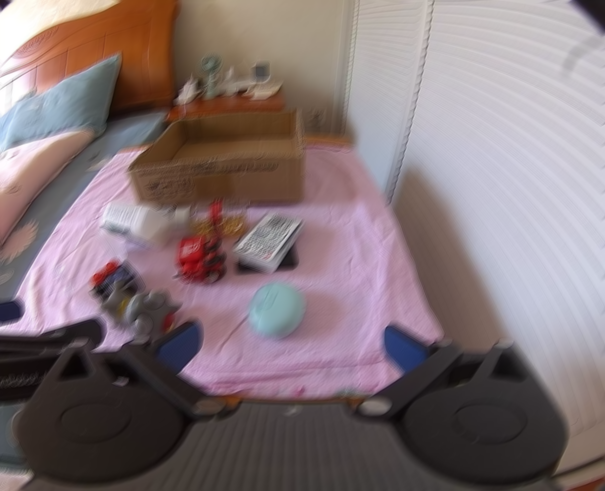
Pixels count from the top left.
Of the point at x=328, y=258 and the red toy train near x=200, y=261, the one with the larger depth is the point at x=328, y=258.
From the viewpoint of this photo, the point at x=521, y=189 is 309 millimeters away.
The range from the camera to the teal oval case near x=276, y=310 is 254 millimeters.
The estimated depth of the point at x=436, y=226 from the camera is 568 millimeters.
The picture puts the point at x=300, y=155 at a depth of 350 millimeters.
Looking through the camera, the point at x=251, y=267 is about 313 millimeters away.
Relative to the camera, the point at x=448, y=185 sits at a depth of 507 millimeters.
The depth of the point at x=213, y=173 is 353 millimeters.
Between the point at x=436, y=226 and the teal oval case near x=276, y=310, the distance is 475 millimeters.
